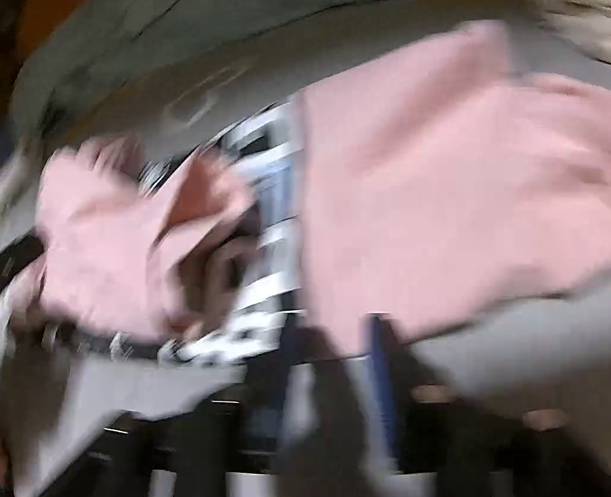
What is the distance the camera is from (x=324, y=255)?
0.508ft

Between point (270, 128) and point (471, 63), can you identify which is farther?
point (270, 128)

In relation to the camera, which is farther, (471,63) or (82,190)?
(82,190)

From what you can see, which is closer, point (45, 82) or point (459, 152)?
point (459, 152)

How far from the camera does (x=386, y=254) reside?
5.63 inches

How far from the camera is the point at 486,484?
0.163ft

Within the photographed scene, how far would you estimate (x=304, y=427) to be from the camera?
0.115 meters

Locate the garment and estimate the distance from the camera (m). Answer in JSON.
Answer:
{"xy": [451, 198], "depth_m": 0.145}

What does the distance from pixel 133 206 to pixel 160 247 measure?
0.055m

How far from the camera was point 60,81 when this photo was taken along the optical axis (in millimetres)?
547

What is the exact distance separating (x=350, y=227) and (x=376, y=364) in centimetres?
7.4

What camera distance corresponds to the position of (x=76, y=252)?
0.193 m

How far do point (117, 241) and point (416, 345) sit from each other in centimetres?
15.3

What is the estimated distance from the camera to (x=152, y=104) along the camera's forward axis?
16.94 inches

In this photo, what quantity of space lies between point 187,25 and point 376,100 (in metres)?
0.499

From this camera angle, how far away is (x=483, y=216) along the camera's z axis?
0.134 m

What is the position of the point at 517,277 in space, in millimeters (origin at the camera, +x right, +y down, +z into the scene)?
(75, 11, 114)

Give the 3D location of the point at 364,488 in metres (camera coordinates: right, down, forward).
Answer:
(0.017, 0.075, 0.095)
